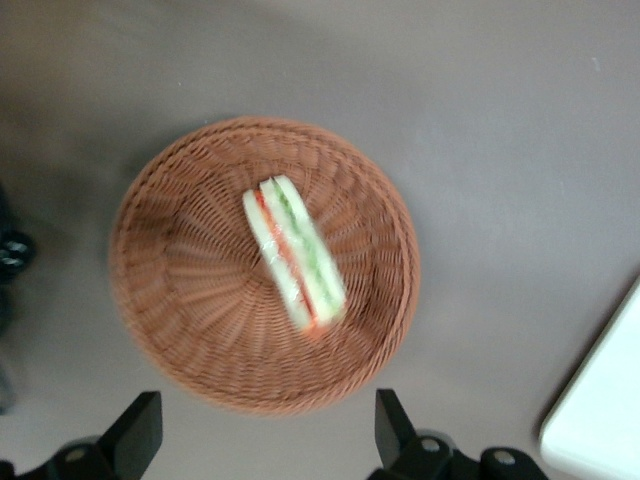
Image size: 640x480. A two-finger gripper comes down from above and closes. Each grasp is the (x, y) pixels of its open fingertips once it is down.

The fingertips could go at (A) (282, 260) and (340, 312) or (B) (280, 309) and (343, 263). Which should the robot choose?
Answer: B

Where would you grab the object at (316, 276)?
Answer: [[273, 311], [349, 258]]

